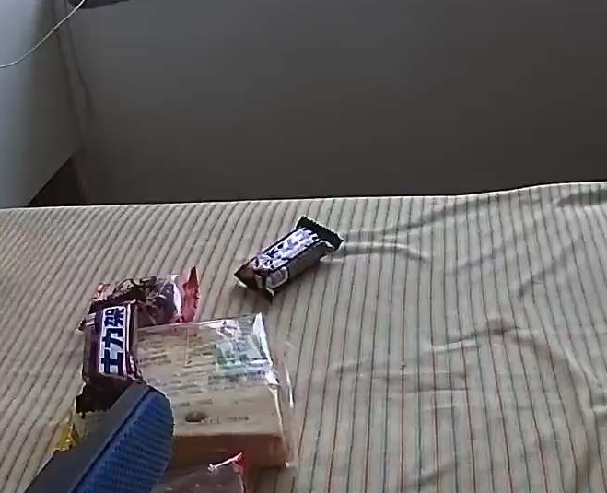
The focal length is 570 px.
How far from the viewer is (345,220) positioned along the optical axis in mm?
460

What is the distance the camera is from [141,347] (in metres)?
0.311

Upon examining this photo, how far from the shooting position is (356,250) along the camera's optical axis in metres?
0.427

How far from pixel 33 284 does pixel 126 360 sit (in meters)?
0.202

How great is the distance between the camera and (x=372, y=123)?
2.838ft

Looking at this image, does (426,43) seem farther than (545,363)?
Yes

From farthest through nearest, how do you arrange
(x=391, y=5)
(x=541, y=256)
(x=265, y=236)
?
(x=391, y=5) > (x=265, y=236) > (x=541, y=256)

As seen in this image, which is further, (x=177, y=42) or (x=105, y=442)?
(x=177, y=42)

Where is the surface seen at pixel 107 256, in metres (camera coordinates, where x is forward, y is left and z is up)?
(0.452, 0.163, -0.009)

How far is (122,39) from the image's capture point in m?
0.847

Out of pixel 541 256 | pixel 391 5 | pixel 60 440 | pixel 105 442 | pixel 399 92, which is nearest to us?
pixel 105 442

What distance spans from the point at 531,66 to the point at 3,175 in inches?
31.89

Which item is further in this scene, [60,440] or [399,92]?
[399,92]

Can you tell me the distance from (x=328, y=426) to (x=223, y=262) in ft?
0.574

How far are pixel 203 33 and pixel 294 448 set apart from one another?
0.704 metres

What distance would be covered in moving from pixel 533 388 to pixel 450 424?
5.6 cm

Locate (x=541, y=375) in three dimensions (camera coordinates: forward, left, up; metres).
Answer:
(0.309, -0.138, -0.078)

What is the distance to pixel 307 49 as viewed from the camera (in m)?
0.813

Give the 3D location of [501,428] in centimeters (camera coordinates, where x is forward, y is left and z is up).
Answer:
(28.1, -10.4, -9.9)

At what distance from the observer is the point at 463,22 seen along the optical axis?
754mm

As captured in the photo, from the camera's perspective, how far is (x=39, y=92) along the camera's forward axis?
2.731 ft

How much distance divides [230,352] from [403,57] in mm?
629

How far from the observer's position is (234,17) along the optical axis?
803 mm
